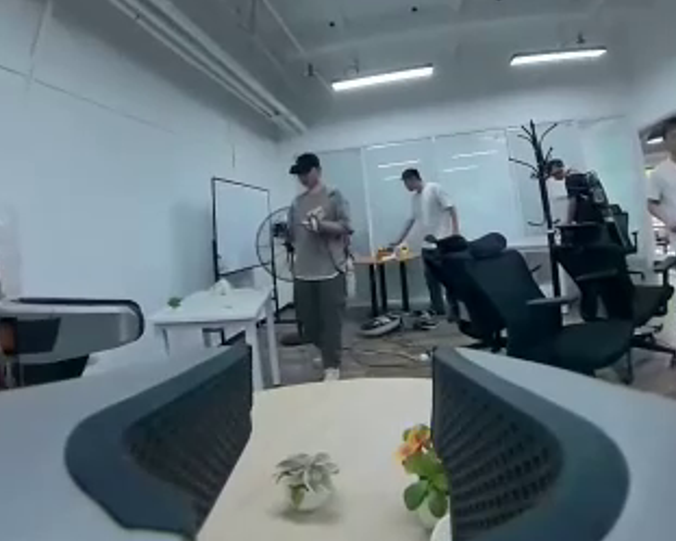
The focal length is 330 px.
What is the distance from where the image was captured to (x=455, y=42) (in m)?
3.637

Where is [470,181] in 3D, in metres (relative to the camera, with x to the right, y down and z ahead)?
(1.909, -1.220, 4.357)

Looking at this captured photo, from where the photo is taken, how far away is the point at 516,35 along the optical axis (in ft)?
11.281

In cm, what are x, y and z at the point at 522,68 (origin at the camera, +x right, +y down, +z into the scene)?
(278.3, -286.9, 382.4)

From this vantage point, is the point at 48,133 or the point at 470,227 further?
the point at 470,227

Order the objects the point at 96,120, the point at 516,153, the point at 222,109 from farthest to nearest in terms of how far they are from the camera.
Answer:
1. the point at 516,153
2. the point at 222,109
3. the point at 96,120

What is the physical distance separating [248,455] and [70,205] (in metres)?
2.048

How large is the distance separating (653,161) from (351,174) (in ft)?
18.136

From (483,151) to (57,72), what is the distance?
15.877 ft

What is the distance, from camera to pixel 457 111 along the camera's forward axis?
13.795ft

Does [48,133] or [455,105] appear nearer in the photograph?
[48,133]

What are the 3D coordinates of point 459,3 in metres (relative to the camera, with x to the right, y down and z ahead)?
(1.447, -3.042, 2.851)

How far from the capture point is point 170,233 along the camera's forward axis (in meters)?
2.710

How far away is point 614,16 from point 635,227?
10.093ft

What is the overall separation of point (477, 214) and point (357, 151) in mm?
1995

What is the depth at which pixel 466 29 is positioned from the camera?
10.344ft

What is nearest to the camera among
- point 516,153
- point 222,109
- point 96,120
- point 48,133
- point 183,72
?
point 48,133

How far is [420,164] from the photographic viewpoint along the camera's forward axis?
4484 mm

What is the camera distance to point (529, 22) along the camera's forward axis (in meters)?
2.979

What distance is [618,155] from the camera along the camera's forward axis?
3.738m

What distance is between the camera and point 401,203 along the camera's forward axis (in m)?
4.642

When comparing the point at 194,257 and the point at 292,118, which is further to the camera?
the point at 292,118

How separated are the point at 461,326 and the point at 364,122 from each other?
11.321 ft
